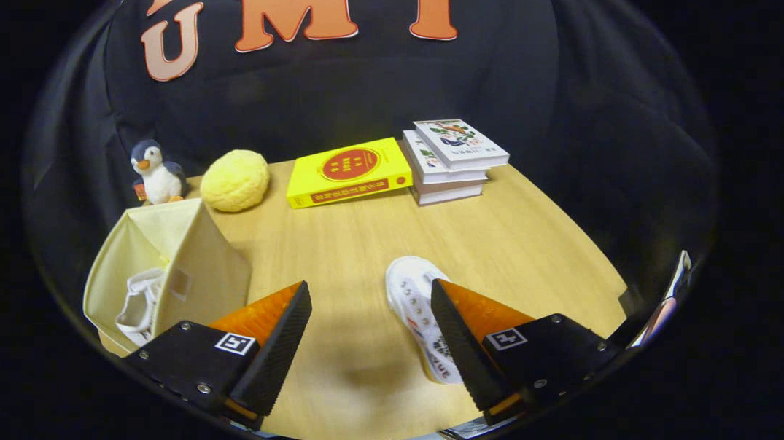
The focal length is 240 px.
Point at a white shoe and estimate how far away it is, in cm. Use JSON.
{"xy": [413, 272], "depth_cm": 28.5}
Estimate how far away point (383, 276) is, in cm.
33.8
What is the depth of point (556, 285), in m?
0.256
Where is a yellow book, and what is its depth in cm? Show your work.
Pixel: (351, 172)
Edge pixels: (288, 185), (406, 160)
Size in the image = sqrt((406 - 288)^2 + (185 - 160)^2) = 121 px
Actual size ≈ 26.1 cm
Depth = focal length * actual size / size in the image = 240 * 26.1 / 121 = 51.8 cm
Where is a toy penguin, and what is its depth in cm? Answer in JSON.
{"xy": [164, 175], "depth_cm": 46.8}
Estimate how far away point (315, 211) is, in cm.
47.8
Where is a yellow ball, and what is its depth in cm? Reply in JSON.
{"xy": [235, 181], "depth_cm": 43.7}
